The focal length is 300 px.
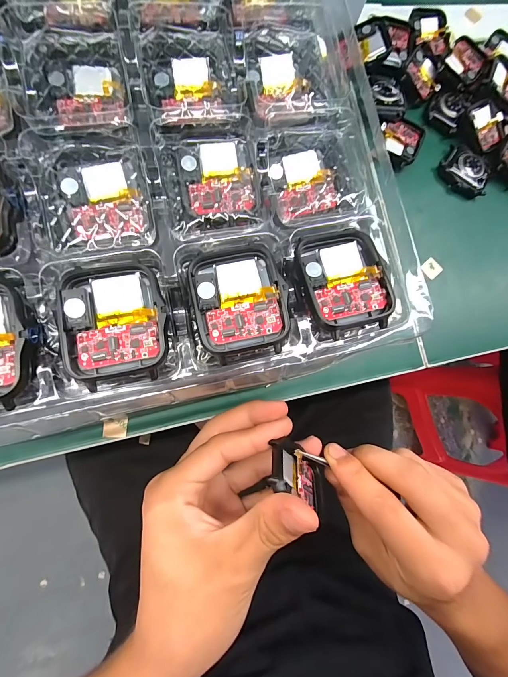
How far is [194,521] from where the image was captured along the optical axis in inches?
6.30

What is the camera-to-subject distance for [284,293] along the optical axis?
0.410ft

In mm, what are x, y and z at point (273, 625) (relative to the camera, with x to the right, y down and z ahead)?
(17, 252, 267)

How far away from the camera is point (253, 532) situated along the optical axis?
0.490ft

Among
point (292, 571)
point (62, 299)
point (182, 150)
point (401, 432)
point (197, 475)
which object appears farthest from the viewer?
point (401, 432)

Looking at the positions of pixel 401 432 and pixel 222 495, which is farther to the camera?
pixel 401 432

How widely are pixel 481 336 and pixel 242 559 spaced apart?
0.253m

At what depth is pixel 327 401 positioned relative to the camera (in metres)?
0.544

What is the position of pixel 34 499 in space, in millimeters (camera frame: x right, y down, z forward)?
(-694, 509, 961)

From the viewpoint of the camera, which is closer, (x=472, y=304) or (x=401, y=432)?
(x=472, y=304)

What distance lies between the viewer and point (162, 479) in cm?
16.8

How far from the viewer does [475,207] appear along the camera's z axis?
27.5cm

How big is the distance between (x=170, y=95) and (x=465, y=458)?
1.309m

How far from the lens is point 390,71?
271mm

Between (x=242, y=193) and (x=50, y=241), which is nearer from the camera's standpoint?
(x=50, y=241)

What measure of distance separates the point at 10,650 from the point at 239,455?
1261mm

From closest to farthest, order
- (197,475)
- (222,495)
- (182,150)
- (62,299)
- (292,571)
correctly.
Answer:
(62,299)
(182,150)
(197,475)
(222,495)
(292,571)

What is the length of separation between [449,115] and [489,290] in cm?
16.2

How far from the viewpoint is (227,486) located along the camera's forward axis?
0.200 m

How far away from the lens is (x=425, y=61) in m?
0.277

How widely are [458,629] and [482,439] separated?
3.494 ft

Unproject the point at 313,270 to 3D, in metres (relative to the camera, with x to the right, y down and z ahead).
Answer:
(0.026, -0.029, 0.132)

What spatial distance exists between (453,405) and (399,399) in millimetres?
219
